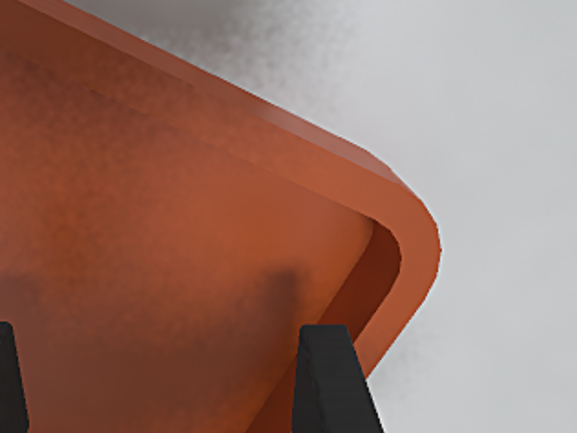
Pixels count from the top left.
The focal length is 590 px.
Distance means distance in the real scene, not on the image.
1. distance from pixel 227,143 to pixel 311,30? Roughly is fine.
About 3 centimeters, straight-line.
2. From where this photo was taken, how far away is pixel 512,271? Roughly is fine.
Estimated at 15 centimeters.
3. I'd like the distance from the camera to pixel 386,205. Roughly is fine.
It's 11 centimeters away.
4. How far is pixel 325,229 from where the picture was taken? Roughly is fine.
The camera is 13 centimeters from pixel 325,229.
5. How much distance separates the camera from pixel 227,143? Roughly is fine.
Depth: 10 centimeters.
6. I want to know how far pixel 130,411 is from the camera. Roughly is fine.
14 centimeters, roughly.
7. the depth at pixel 104,137? Roughly is fine.
It's roughly 12 centimeters from the lens.
8. Distance of pixel 311,30 from the lens? Roughly is fine.
Somewhere near 12 centimeters.
